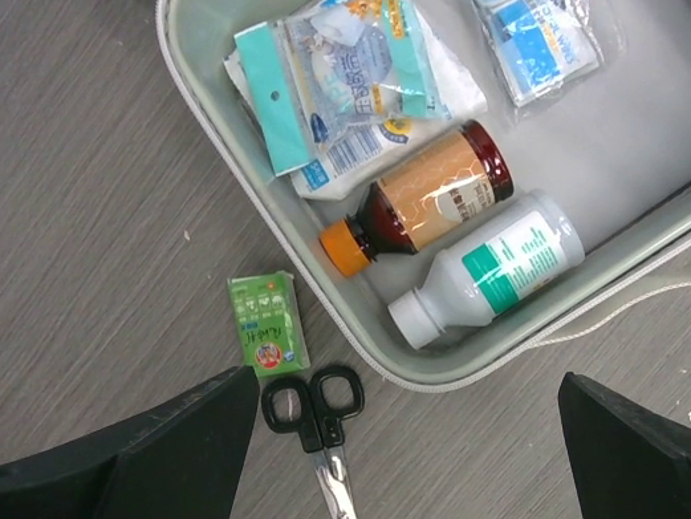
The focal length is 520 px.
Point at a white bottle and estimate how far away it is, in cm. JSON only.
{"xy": [494, 263], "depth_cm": 25.3}
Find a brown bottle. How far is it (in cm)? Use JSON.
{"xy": [427, 198], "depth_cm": 25.4}
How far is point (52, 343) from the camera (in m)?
0.32
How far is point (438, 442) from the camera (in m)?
0.31
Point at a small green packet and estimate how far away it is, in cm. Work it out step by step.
Pixel: (265, 323)
Edge pixels: (259, 276), (279, 375)
Apparent span = √((279 - 259)² + (375 - 276)²) = 101 px
Physical span ≈ 5.7 cm
Depth = focal length · physical span / apparent span = 520 · 5.7 / 101 = 29.3 cm
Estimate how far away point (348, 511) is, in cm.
31.7
